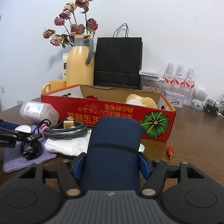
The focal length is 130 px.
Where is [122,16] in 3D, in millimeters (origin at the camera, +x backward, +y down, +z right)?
(-639, -605, 68)

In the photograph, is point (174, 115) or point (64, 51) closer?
point (174, 115)

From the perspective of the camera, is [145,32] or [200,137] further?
[145,32]

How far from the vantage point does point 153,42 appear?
2.116ft

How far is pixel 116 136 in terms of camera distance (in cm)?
13.4

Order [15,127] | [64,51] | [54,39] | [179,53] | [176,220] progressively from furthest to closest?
[64,51] → [179,53] → [54,39] → [15,127] → [176,220]

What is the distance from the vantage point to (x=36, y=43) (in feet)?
2.845

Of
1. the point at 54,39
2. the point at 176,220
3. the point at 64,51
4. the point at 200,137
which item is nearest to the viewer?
the point at 176,220

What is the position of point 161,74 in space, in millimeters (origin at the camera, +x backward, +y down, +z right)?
(-689, -223, 286)

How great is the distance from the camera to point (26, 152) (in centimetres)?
16.4

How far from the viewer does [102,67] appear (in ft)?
2.204

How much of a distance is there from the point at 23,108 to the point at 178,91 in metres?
0.699

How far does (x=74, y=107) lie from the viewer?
0.281 meters

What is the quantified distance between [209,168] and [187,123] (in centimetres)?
22.7

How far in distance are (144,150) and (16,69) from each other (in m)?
1.417

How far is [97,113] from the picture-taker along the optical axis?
273 mm

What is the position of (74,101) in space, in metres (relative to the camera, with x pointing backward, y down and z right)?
(-0.276, -0.024, -0.082)

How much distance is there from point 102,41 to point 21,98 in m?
1.029

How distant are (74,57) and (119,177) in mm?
569

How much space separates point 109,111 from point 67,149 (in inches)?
4.68

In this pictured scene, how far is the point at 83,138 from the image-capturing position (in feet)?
0.692

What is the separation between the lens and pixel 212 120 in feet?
1.464

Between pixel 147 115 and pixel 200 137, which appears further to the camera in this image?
pixel 200 137
